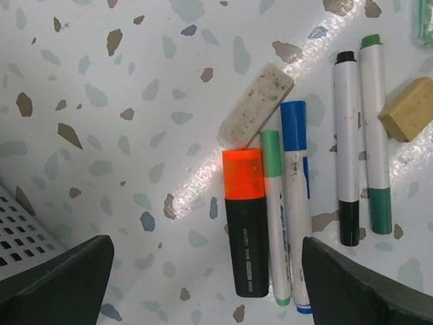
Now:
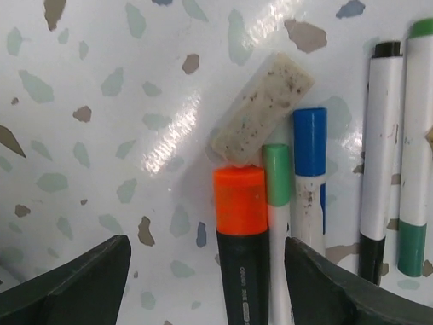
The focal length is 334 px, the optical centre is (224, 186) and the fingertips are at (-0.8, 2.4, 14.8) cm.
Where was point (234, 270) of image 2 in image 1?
[239, 232]
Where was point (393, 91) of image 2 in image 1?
[351, 85]
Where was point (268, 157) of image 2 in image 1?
[263, 139]
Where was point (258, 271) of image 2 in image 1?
[258, 231]
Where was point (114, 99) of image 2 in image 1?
[151, 102]
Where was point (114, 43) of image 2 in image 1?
[153, 62]
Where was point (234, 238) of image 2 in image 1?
[238, 202]
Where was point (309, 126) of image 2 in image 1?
[292, 113]
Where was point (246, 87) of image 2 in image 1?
[246, 89]
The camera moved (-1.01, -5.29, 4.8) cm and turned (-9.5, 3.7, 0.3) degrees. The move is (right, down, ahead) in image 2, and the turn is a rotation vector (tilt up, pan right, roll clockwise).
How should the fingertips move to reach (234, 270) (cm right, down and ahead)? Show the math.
Match in image 1: (239, 232)
Lens distortion: small
Without the rotation = (239, 232) rotated by (9.5, -3.7, -0.3) degrees = (217, 176)
Parallax in y = 176 - 270 = -94 px
Pixels from centre = 176 - 186 = -10 px
Depth = (focal length · move down - pixels from centre · move ahead) / parallax = (334 · (-5.29) - (-10) · 4.8) / (-94) = (-1766.86 - (-48)) / (-94) = -1718.86 / (-94) = 18.3 cm
Right of the camera = (x - centre x) · depth / focal length = (234 - 224) · 18.3 / 334 = 0.5 cm
Down from the camera = (y - centre y) · depth / focal length = (270 - 186) · 18.3 / 334 = 4.6 cm
From the fingertips = (right, down, depth) - fingertips = (0.5, 4.6, 18.3) - (-0.8, 2.4, 14.8) = (1.3, 2.2, 3.5) cm
Is that point where the fingertips would close? no
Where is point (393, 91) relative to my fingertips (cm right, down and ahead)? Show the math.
Match in image 1: (351, 85)
Lens distortion: small
Without the rotation = (351, 85) rotated by (9.5, -3.7, -0.3) degrees = (334, 23)
Parallax in y = 23 - 91 = -68 px
Pixels from centre = 23 - 186 = -163 px
Depth = (focal length · move down - pixels from centre · move ahead) / parallax = (334 · (-5.29) - (-163) · 4.8) / (-68) = (-1766.86 - (-782.4)) / (-68) = -984.46 / (-68) = 14.5 cm
Right of the camera = (x - centre x) · depth / focal length = (393 - 224) · 14.5 / 334 = 7.3 cm
Down from the camera = (y - centre y) · depth / focal length = (91 - 186) · 14.5 / 334 = -4.1 cm
From the fingertips = (right, down, depth) - fingertips = (7.3, -4.1, 14.5) - (-0.8, 2.4, 14.8) = (8.1, -6.5, -0.3) cm
Is that point where the fingertips would close? no
